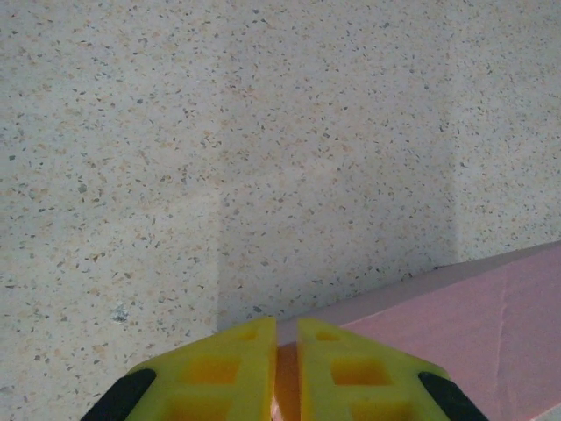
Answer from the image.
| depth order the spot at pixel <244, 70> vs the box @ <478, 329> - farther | spot at pixel <244, 70> |
